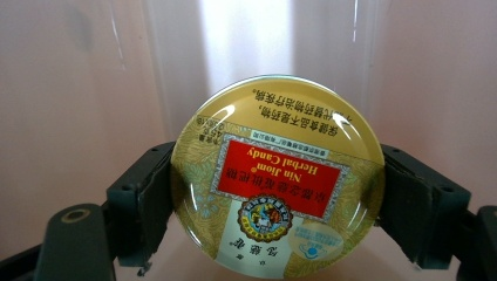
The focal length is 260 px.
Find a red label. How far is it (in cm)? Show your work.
Pixel: (261, 171)
Opposite edges: (224, 164), (331, 193)
Size in the image = sqrt((331 - 224)^2 + (193 - 164)^2) = 111 px
Real size: about 3.1 cm
Depth = focal length * real size / size in the image = 260 * 3.1 / 111 = 7.3 cm
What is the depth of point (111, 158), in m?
0.19
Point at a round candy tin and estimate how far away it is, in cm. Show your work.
Pixel: (278, 180)
Opposite edges: (203, 251), (350, 104)
Size in the image = sqrt((350 - 203)^2 + (251 - 104)^2) = 208 px
Real size: about 6.0 cm
Depth = focal length * real size / size in the image = 260 * 6.0 / 208 = 7.5 cm
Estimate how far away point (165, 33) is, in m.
0.16
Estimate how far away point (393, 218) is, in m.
0.07
